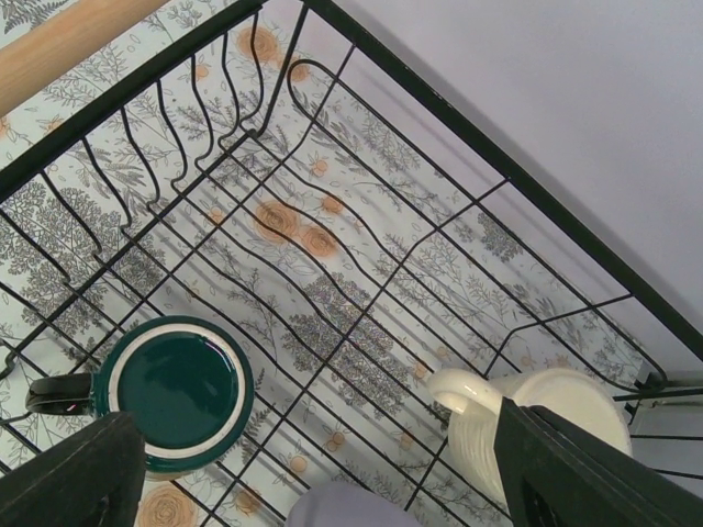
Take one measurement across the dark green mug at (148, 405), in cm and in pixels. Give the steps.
True size ~ 7.4 cm
Opposite edges: (116, 344), (184, 472)
Size in the image = sqrt((184 - 116)**2 + (472 - 344)**2) = 145 px
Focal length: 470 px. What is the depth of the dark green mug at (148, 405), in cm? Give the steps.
Distance from the camera = focal length * true size / size in the image = 470 * 7.4 / 145 = 24.0 cm
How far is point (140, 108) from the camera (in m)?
0.402
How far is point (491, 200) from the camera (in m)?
0.468
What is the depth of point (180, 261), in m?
0.365
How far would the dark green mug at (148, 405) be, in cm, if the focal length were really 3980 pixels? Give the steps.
Distance from the camera = focal length * true size / size in the image = 3980 * 7.4 / 145 = 203.1 cm
